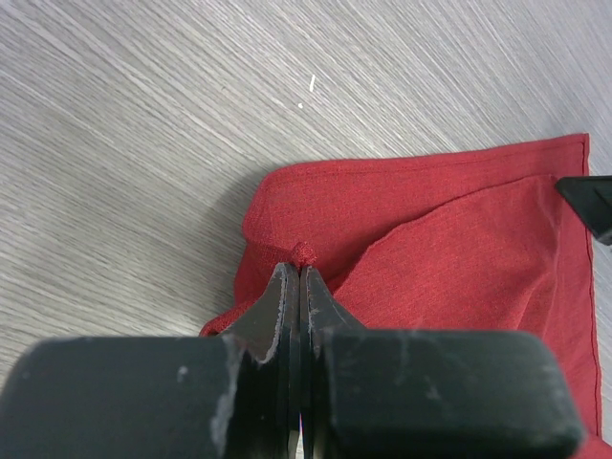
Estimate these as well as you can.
what is distance of the spot at [62, 144] to the camera
Use mm. Number only.
177
I want to know how far the spot at [452, 279] is from the spot at [62, 144]. Use mm. Number only.
282
Which is the more faraway one, the spot at [502, 255] or the spot at [149, 194]?
spot at [502, 255]
